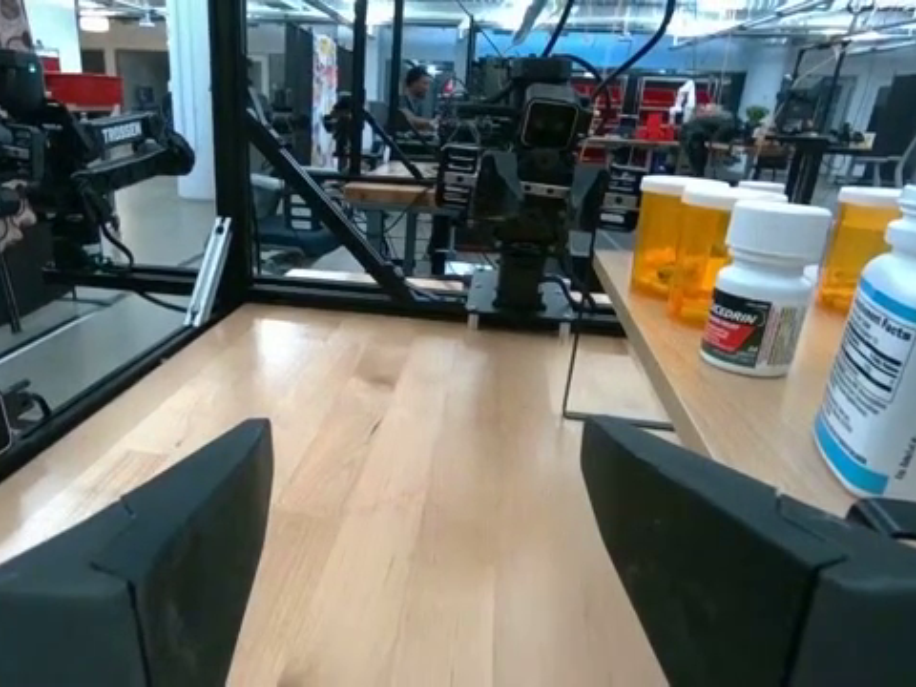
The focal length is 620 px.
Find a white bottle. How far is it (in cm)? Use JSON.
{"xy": [775, 229], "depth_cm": 23.5}
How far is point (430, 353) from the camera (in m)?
0.68
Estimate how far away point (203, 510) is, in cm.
7.3
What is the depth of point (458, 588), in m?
0.34
